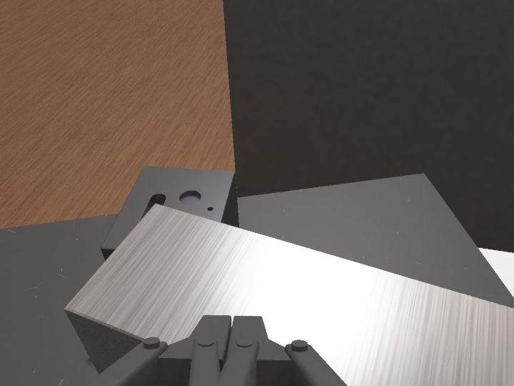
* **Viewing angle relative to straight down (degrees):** 49
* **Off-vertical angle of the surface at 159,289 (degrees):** 90
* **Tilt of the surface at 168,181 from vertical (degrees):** 90
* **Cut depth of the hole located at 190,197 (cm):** 0.4
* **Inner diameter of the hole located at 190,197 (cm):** 1.6
